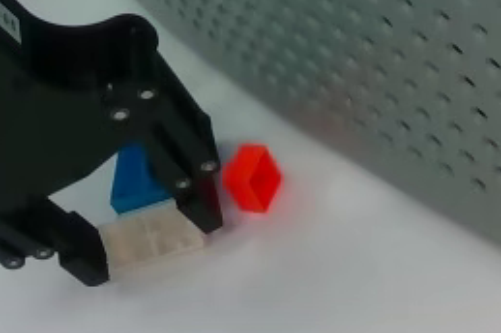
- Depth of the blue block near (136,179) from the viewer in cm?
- Somewhere near 39.0 cm.
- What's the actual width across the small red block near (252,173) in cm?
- Just about 1.9 cm.
